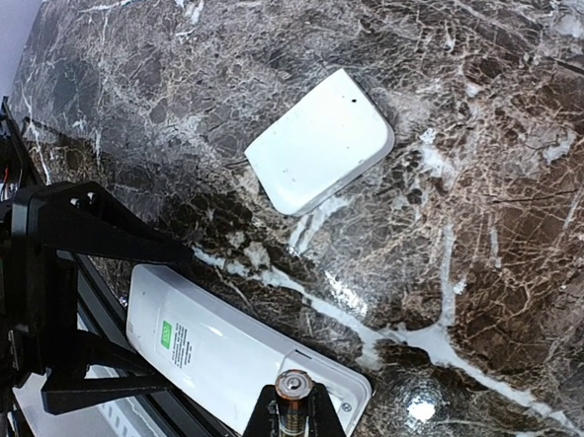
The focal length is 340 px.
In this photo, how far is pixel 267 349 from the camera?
0.128m

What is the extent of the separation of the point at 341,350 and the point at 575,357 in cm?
9.3

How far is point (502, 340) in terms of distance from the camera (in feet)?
0.324

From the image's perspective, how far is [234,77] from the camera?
15.8 cm

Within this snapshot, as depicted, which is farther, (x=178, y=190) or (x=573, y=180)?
(x=178, y=190)

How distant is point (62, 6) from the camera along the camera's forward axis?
312 mm

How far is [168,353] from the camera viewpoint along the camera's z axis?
0.516ft

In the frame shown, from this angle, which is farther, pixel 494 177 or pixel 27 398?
pixel 27 398

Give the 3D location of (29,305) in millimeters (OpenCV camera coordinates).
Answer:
(-121, 39, 120)

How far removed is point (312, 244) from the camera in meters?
0.137

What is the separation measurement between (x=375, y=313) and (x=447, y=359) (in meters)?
0.033

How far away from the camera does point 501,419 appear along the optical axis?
3.77 inches

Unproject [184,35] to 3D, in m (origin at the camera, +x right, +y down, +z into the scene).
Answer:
(-0.066, -0.113, 0.179)

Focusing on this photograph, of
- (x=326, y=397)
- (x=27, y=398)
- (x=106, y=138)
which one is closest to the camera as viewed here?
(x=326, y=397)

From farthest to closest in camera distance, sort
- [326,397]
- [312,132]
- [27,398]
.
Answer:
[27,398], [312,132], [326,397]

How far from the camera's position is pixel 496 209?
10.2 cm

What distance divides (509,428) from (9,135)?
579mm

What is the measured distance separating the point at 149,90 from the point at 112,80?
59 millimetres

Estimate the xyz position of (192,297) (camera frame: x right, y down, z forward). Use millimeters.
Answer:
(-47, 37, 150)

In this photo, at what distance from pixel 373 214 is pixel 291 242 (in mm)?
37

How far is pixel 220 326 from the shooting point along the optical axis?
0.140 m

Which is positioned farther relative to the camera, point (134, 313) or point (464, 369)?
point (134, 313)

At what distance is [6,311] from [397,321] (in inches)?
6.90
